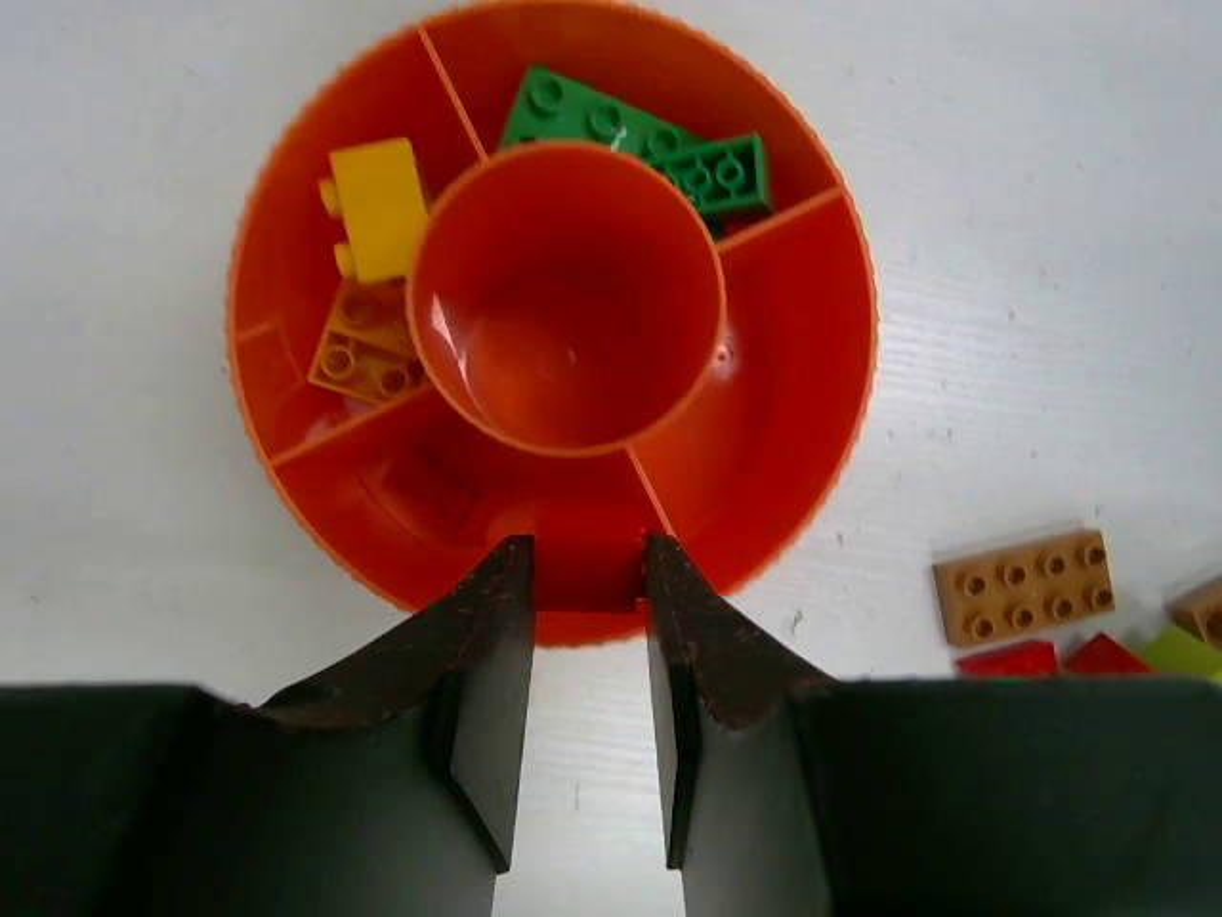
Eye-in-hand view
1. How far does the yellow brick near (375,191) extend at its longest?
3.2 cm
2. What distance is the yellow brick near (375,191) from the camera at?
17.5 cm
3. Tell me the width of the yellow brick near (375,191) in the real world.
1.9 cm
